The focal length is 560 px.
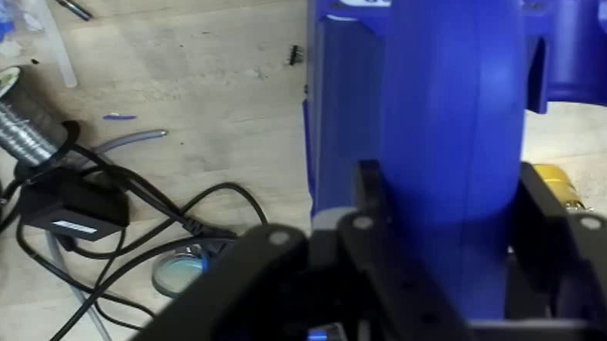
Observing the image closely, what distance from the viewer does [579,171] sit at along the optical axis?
0.483 metres

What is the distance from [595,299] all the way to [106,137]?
39.5 centimetres

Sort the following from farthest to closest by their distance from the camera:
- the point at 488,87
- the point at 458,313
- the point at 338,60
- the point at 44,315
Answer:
the point at 44,315
the point at 338,60
the point at 488,87
the point at 458,313

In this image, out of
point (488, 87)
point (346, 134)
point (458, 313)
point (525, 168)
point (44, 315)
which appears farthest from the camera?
point (44, 315)

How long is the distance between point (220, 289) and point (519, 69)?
8.5 centimetres

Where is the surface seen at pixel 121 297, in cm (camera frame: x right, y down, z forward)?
(-17.4, 12.2, 56.4)

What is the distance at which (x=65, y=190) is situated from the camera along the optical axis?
1.388ft

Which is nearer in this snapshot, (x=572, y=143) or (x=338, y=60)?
(x=338, y=60)

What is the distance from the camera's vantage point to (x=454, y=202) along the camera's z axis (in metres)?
0.137

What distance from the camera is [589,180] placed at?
0.492 m

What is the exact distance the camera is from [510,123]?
5.21 inches

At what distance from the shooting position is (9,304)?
56.3 cm

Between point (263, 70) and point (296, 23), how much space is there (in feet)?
0.144

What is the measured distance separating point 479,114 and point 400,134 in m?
0.020

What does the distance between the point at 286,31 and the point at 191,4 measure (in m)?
0.064

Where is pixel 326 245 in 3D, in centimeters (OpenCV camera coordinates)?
(0.5, 1.7, 12.6)

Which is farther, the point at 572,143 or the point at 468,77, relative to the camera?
the point at 572,143

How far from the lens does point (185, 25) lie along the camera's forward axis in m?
0.372

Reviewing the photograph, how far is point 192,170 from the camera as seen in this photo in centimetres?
46.1

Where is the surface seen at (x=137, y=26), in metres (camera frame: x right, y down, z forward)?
(-0.108, -0.094, 0.372)

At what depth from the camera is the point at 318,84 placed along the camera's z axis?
0.252 m

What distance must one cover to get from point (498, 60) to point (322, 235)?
0.058m

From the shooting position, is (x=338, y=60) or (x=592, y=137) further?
(x=592, y=137)
